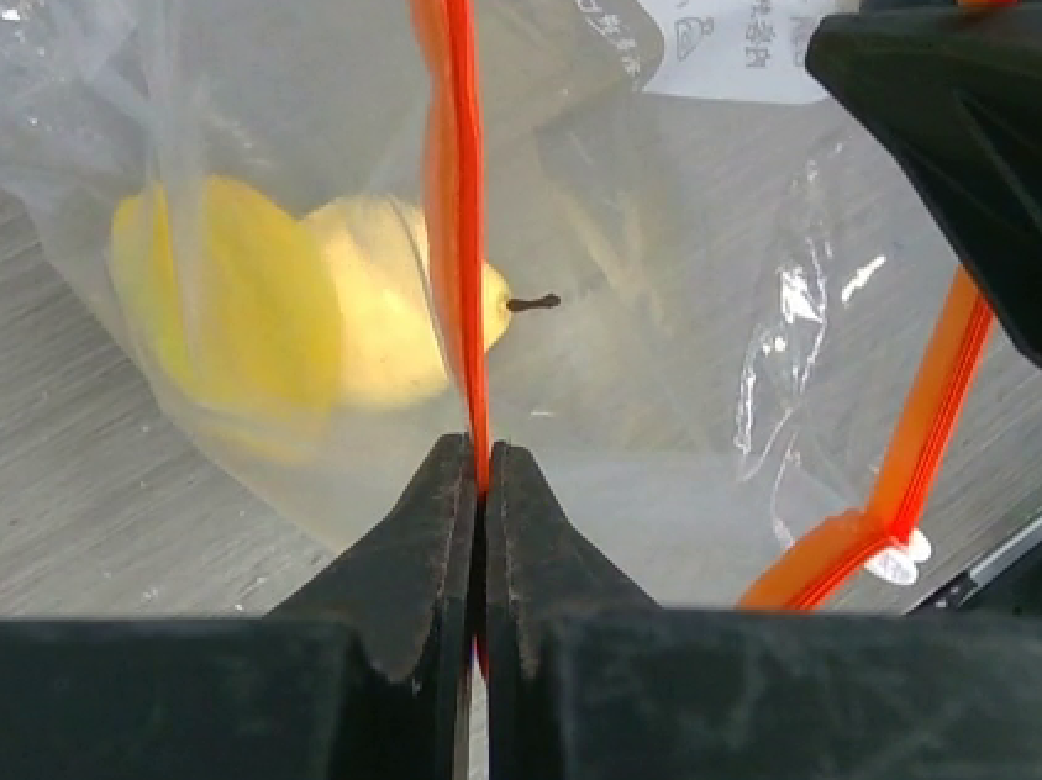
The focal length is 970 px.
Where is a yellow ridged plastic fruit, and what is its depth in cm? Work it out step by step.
Position in the image: (223, 282)
Edges: (193, 205), (287, 457)
Size in pixels = √((287 - 193)² + (457 - 205)²) = 269 px
True size ≈ 10.0 cm
Depth = focal length · true size / size in pixels = 970 · 10.0 / 269 = 36.1 cm
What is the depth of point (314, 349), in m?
0.354
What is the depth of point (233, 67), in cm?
37.3
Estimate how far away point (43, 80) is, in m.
0.353
